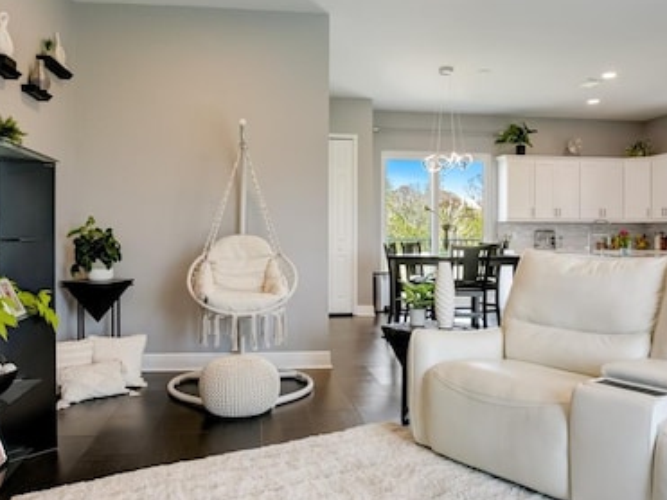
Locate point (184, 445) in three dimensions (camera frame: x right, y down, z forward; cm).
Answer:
(-75, 97, 267)

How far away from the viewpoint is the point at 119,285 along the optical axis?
3708 millimetres

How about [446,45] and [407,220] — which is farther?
[407,220]

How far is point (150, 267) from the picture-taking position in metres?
4.17

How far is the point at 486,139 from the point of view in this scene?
8.21 m

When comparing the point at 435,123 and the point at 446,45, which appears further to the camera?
the point at 435,123

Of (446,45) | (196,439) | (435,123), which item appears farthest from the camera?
(435,123)

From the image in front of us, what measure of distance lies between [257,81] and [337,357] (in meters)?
2.44

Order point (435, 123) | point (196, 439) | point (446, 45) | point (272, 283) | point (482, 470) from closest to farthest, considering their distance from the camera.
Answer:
1. point (482, 470)
2. point (196, 439)
3. point (272, 283)
4. point (446, 45)
5. point (435, 123)

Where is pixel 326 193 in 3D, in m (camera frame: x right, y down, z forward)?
(-0.06, -0.46, 4.38)

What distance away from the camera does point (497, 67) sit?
19.1 feet

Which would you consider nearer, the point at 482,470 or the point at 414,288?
the point at 482,470

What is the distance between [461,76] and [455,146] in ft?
6.79

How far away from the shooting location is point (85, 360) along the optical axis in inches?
141

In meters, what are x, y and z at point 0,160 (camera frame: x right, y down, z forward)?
(-1.68, -0.45, 2.67)

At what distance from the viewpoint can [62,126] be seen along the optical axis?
3.82 metres

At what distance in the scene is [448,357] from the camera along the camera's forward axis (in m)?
2.66

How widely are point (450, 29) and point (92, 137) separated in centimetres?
316

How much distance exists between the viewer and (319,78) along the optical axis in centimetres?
435

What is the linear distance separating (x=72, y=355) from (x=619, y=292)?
3227 millimetres

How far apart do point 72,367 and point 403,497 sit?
2.40 m

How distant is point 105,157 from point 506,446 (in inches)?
138

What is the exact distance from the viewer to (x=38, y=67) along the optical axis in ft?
10.9
